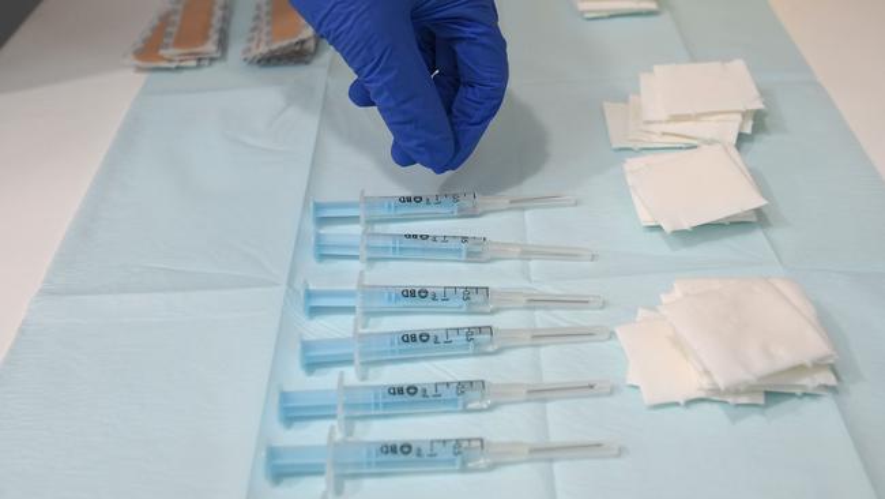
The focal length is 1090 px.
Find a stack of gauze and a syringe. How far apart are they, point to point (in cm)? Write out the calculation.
Stack of gauze: pixel (729, 344), depth ≈ 38.9 cm
Syringe: pixel (422, 397), depth ≈ 40.1 cm
Gap in the image plane ≈ 11.1 cm
Depth gap = 40.1 - 38.9 = 1.2 cm
Total distance = √(gap in the image plane² + depth gap²) = √(11.1² + 1.2²) = 11.2 cm
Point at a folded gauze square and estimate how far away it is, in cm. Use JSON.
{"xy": [746, 333], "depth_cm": 39.3}
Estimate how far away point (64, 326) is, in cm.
43.8
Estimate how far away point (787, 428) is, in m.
0.392
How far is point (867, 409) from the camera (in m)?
0.396
